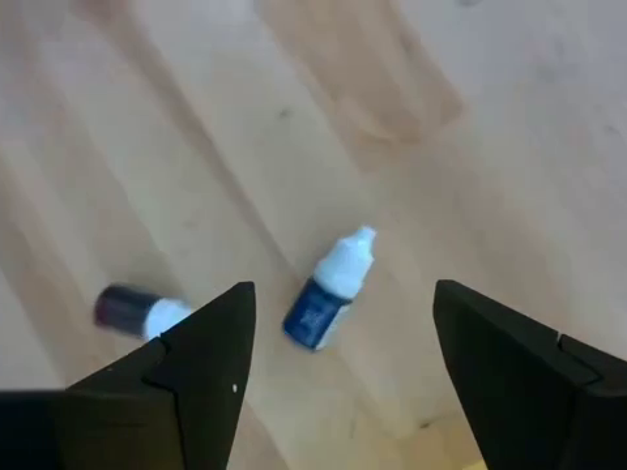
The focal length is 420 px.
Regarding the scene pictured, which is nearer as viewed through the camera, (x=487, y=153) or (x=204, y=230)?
(x=487, y=153)

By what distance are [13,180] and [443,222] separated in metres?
0.19

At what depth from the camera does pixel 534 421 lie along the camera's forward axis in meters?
0.07

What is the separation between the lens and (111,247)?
0.19 m

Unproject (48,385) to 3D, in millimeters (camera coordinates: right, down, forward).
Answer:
(-126, 72, 201)

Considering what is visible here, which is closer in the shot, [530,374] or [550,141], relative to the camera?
[530,374]

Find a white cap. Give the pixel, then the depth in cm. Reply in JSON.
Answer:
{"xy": [346, 263], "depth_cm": 14.9}

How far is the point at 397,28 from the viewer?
0.502 ft

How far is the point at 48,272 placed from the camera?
0.20 m

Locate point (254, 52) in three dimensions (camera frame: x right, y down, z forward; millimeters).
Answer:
(-23, -71, 166)

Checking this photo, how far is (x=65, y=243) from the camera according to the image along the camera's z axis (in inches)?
7.58

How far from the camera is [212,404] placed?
0.237ft

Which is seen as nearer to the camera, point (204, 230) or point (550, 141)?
point (550, 141)

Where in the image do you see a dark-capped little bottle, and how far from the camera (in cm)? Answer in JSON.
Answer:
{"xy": [139, 311], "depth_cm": 17.0}

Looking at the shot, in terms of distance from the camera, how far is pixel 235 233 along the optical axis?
17.3 centimetres

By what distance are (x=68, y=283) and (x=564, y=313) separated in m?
0.20

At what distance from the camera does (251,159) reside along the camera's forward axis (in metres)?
0.17

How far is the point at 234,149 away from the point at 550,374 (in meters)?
0.14

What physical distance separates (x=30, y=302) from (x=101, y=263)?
4.5 centimetres
